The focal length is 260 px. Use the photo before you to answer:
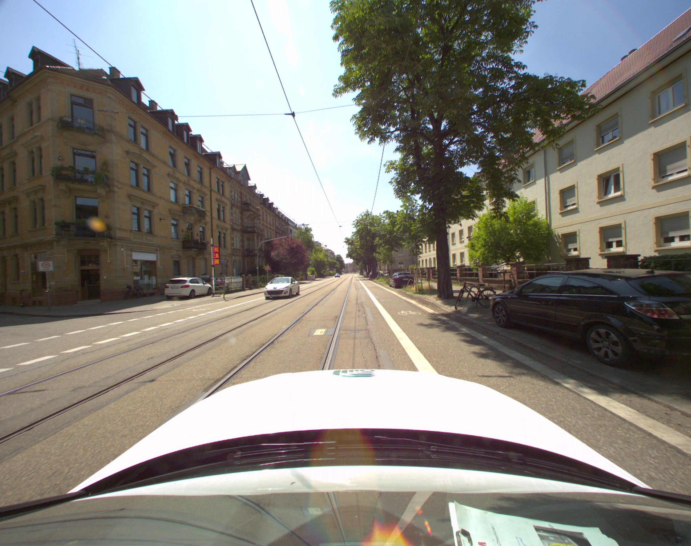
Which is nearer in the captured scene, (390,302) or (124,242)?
(390,302)

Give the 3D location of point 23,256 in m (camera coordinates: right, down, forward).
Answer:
(-24.41, -1.14, 19.32)

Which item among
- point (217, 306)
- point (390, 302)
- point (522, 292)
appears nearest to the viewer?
point (522, 292)

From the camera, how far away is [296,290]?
19.1m

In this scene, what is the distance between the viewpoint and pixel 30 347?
5.95m

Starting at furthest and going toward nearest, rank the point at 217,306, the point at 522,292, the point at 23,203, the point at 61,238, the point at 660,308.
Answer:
the point at 23,203 → the point at 61,238 → the point at 217,306 → the point at 522,292 → the point at 660,308

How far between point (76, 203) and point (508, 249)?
32253 millimetres

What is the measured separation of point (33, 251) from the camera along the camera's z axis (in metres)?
18.5

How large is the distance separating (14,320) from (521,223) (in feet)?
92.9

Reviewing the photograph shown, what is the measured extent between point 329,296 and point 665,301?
1370cm

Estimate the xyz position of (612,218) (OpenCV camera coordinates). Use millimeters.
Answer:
(14536, -2908, 14342)

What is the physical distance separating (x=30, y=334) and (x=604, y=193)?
26.0m

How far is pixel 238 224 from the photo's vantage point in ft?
131

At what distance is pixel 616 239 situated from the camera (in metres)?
14.3

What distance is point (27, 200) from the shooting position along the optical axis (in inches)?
742

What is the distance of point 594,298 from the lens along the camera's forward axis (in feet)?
13.4

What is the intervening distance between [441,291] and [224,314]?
9273 mm

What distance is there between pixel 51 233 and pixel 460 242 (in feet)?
128

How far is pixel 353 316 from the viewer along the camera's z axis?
8.56 m

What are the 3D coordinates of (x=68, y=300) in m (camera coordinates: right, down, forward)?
(-19.15, 1.96, 17.55)

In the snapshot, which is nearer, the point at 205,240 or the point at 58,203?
the point at 58,203

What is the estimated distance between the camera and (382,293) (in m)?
17.4
